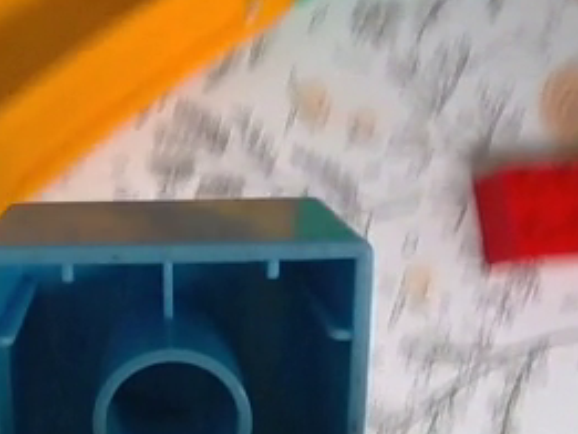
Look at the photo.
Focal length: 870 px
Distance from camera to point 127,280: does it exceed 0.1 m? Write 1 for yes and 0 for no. 0
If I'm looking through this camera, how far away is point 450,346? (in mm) 288 mm
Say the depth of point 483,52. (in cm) 31.6 cm
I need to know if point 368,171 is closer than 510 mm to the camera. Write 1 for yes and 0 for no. 1
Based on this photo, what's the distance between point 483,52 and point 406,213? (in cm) 6.9 cm
